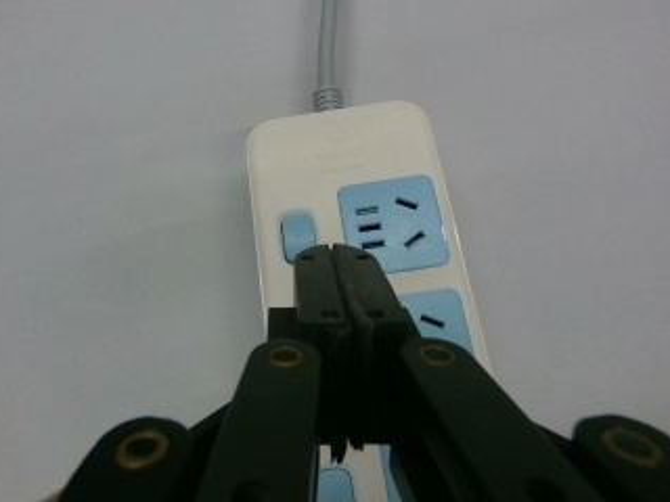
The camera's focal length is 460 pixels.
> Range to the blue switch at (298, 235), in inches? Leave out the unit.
6
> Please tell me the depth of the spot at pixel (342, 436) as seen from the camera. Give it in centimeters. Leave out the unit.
8
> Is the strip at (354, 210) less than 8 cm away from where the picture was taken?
Nope
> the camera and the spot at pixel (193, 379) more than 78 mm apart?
Yep
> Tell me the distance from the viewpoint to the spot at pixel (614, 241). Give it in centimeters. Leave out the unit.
19
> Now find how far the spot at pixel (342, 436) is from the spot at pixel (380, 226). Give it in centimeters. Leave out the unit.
9
